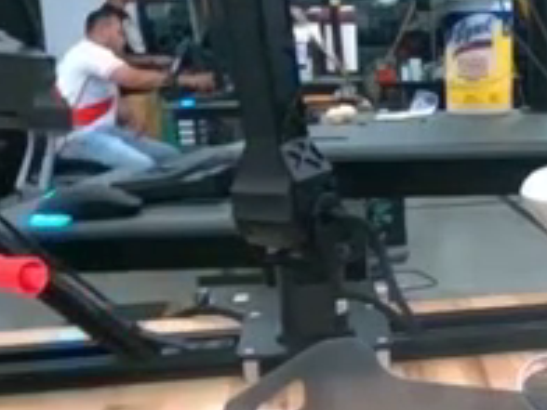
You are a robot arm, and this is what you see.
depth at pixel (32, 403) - 74 cm
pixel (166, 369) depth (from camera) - 77 cm
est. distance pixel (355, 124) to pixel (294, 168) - 59 cm
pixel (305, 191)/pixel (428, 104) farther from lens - Pixel (428, 104)
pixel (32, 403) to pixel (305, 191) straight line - 27 cm
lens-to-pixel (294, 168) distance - 73 cm
